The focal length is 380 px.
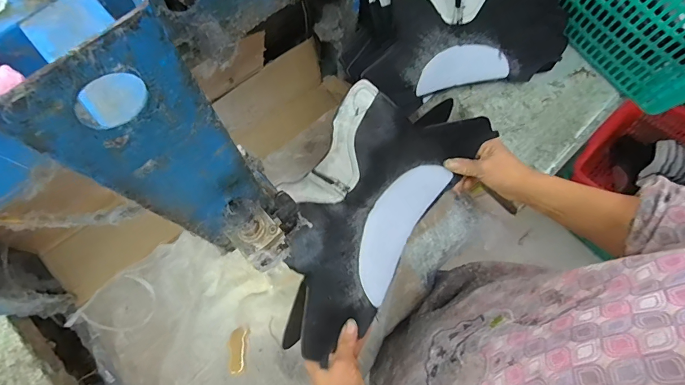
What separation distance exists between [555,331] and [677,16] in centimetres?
56.4

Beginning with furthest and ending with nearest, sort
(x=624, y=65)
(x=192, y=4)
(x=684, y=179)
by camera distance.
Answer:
(x=684, y=179) > (x=624, y=65) > (x=192, y=4)

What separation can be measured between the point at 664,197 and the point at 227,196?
41.4 centimetres

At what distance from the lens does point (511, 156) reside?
1.587 ft

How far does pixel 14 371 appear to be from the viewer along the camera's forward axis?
51.9cm

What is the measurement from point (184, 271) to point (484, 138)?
0.507 meters

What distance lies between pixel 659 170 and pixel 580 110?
0.677 meters

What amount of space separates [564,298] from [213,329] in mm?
532

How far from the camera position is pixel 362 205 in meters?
0.493

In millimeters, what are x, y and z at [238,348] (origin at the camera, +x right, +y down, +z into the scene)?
(-173, 257, 627)

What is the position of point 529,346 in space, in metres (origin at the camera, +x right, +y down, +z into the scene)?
(0.126, 0.104, 0.260)

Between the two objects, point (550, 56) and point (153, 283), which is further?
point (550, 56)

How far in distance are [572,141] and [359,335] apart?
51.4 centimetres

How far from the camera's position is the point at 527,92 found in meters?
0.694

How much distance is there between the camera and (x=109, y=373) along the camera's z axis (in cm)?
60.1

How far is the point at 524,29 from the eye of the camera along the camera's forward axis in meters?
0.676

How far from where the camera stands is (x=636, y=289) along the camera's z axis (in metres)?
0.241

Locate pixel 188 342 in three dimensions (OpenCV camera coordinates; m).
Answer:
(-0.253, 0.248, 0.622)

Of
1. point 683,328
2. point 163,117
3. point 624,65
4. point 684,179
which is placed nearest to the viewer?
point 163,117

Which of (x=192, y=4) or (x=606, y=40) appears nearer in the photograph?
(x=192, y=4)

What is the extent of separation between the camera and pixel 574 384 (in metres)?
0.212

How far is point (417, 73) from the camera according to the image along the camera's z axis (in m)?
0.613

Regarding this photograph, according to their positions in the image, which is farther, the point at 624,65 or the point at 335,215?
the point at 624,65
